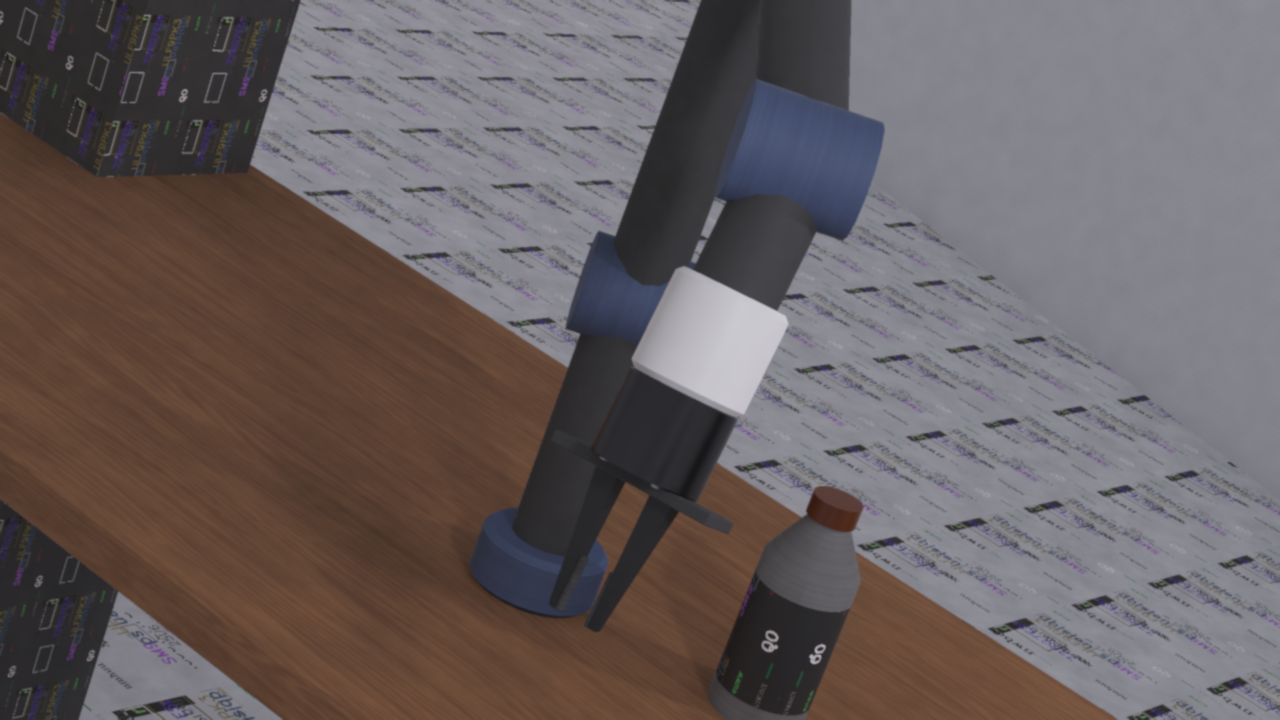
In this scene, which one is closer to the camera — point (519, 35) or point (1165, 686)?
point (1165, 686)

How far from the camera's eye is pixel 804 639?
165.3cm

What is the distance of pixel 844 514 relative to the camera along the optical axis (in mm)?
1642

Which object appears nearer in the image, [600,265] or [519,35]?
[600,265]

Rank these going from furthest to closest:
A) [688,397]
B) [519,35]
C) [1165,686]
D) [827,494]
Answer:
[519,35]
[1165,686]
[827,494]
[688,397]

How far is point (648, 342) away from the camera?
1392 mm

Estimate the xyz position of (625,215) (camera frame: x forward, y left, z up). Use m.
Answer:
(1.660, 0.008, 0.082)

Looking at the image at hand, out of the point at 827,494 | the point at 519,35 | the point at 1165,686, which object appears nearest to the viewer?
the point at 827,494

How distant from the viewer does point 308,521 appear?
173.3 centimetres

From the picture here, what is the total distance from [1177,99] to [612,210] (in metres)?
1.039

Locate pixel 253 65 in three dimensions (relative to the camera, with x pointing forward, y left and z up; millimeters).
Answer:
(2225, 294, 224)

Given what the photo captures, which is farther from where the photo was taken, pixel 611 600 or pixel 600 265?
pixel 600 265

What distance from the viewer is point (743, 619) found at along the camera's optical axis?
1.670 meters

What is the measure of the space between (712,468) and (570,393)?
0.998ft

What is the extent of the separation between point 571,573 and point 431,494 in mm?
427

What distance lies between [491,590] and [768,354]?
383mm

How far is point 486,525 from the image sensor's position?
1732 mm

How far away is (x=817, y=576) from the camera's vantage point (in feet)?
5.388

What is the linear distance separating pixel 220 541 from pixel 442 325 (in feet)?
1.548

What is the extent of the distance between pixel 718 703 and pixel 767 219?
1.313 feet

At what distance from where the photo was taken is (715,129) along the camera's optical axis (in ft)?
5.318

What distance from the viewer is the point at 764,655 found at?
1659 mm

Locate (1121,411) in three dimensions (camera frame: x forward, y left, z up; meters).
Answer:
(5.123, -0.844, -0.090)
